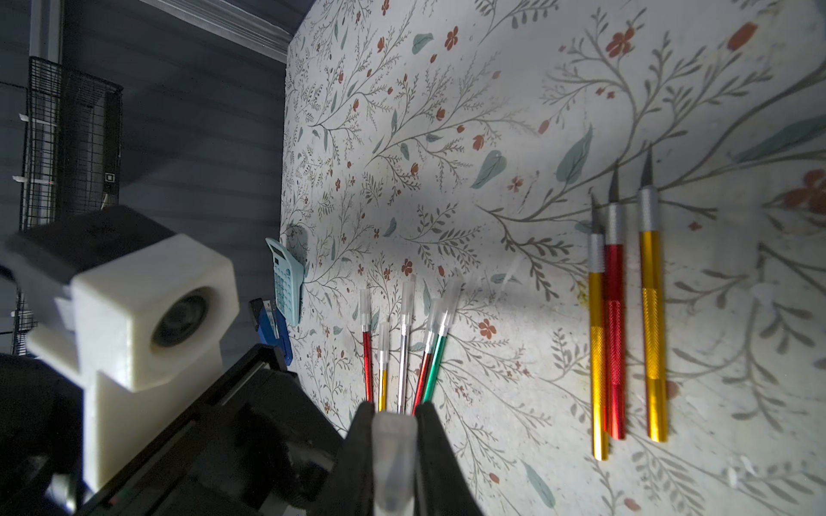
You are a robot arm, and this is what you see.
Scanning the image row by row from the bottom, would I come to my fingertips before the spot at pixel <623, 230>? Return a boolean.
True.

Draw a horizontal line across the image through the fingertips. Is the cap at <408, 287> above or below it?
In the image, the cap at <408, 287> is above the fingertips.

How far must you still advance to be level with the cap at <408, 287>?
Around 7.3 in forward.

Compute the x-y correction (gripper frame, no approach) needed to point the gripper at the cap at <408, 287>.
Move 0.3 in right and 2.8 in down.

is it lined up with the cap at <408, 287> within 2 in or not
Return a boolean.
false

